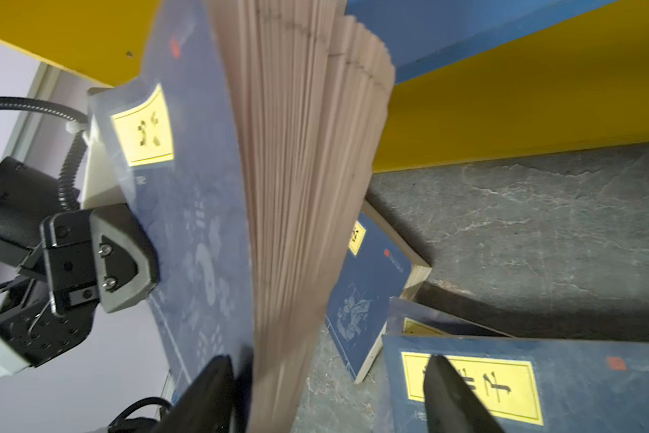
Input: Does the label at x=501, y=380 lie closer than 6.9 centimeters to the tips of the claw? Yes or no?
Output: no
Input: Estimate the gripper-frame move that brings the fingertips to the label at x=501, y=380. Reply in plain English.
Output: The TCP reaches the label at x=501, y=380 after a tool-frame translation of 10.7 centimeters right, 11.1 centimeters down and 7.4 centimeters forward.
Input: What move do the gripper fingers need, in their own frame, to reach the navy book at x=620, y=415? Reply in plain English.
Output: 14.3 centimeters right, 8.6 centimeters down and 3.9 centimeters forward to get there.
